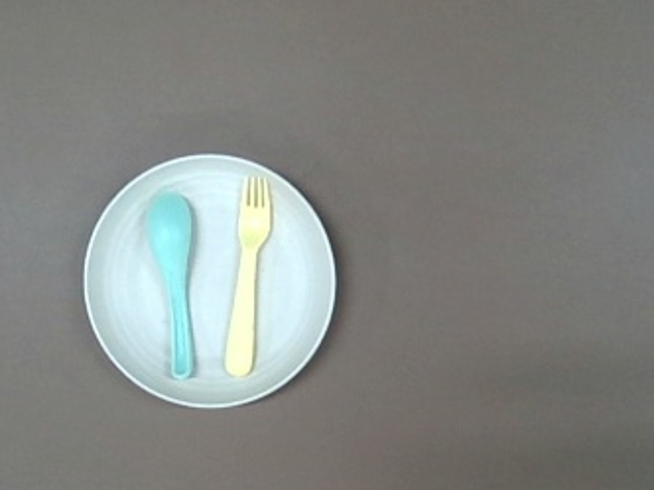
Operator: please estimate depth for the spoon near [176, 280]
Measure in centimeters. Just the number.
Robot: 59.8
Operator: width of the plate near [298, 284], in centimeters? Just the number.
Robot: 19.8
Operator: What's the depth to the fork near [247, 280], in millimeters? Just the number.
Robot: 598
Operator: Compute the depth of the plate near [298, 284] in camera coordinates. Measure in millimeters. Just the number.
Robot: 601
